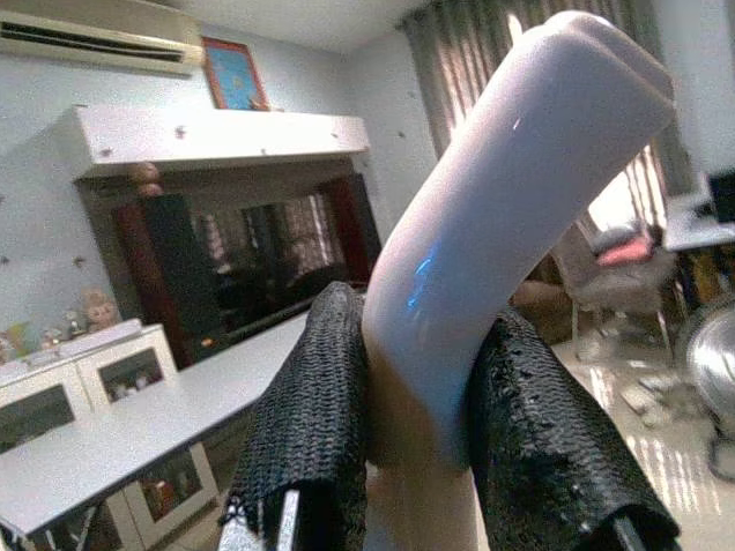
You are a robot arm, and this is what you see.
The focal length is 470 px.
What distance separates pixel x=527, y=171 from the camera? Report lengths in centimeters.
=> 6.8
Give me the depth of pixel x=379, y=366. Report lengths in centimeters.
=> 7.6
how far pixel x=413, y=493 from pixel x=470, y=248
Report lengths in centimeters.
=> 4.5
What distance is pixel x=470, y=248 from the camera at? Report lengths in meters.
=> 0.070
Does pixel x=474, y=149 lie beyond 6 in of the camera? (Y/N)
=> N
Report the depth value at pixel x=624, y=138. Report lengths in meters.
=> 0.068
